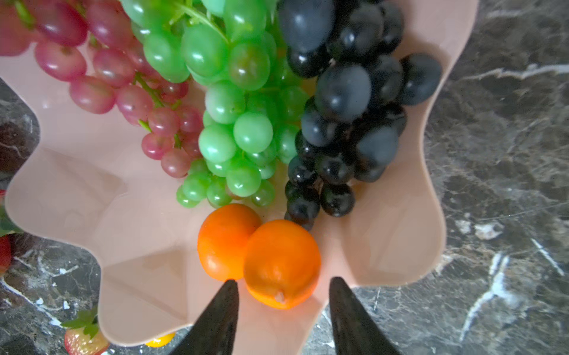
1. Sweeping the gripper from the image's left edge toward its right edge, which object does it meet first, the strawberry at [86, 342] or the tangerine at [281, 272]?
The strawberry.
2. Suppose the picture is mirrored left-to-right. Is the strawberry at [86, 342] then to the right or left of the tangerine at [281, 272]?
Right.
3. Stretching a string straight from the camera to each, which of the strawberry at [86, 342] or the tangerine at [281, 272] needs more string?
The strawberry.
